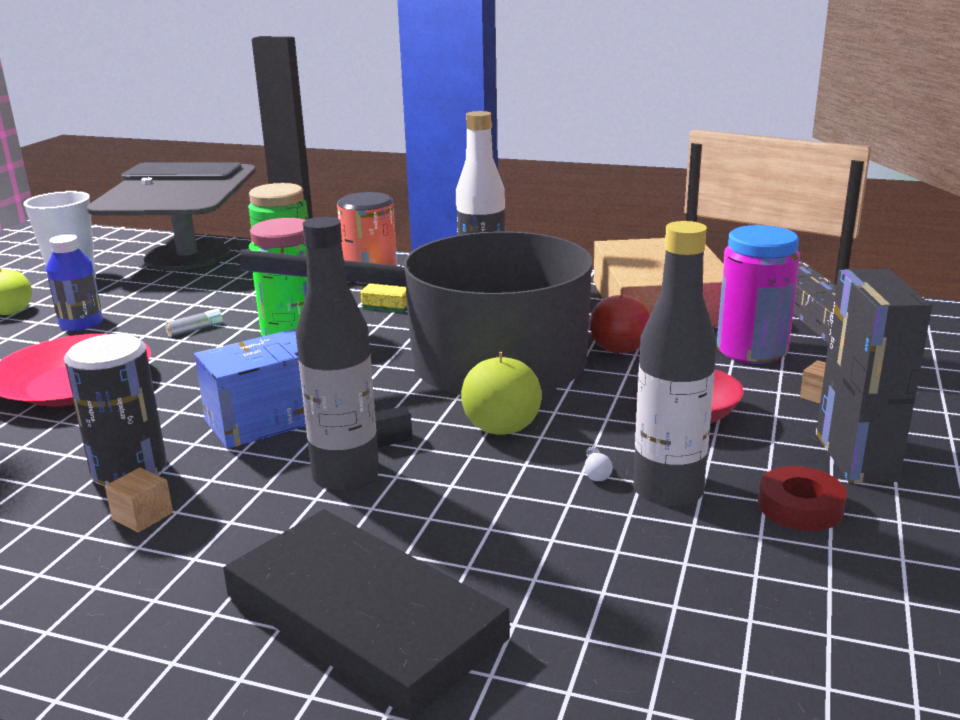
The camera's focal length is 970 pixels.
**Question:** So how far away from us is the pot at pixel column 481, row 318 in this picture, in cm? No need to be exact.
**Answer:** 95

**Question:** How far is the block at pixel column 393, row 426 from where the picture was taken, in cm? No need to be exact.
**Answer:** 90

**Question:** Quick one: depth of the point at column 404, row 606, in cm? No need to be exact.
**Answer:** 65

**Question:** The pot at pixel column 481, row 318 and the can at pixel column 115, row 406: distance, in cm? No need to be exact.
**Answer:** 35

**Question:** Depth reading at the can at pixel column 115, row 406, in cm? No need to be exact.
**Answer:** 81

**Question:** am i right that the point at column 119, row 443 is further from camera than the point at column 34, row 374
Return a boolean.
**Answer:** False

